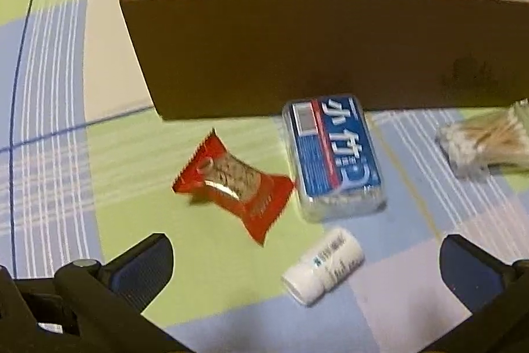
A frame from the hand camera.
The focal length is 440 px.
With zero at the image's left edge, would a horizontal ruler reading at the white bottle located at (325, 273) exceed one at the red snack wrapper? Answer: Yes
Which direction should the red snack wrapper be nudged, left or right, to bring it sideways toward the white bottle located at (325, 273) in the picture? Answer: Right
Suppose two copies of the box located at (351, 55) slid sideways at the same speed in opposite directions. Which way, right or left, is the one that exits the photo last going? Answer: Left
